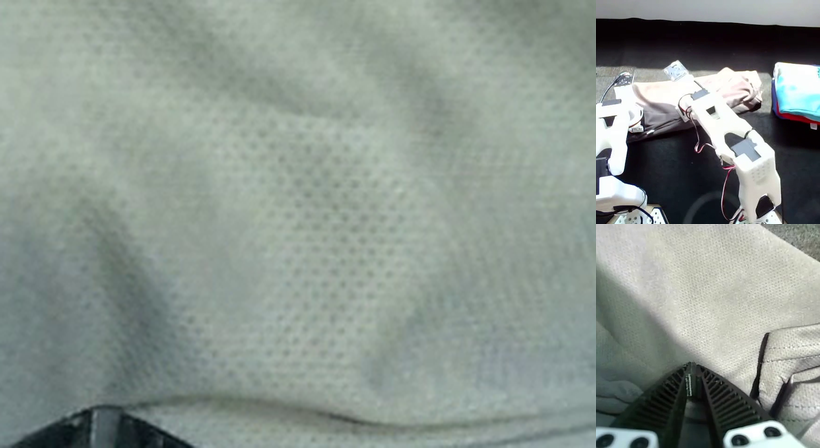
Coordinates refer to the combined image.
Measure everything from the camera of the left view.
distance camera the shirt at (274,167)

The depth at the shirt at (274,167) is 0.147 m.

Give me the direct distance from the shirt at (274,167) to the spot at (201,327).

The distance of the shirt at (274,167) from the spot at (201,327) is about 0.027 m.

Depth to the spot at (387,90), please.

The distance from the camera to the spot at (387,90) is 0.152 m.

depth of the spot at (405,416)

The spot at (405,416) has a depth from the camera of 0.164 m.

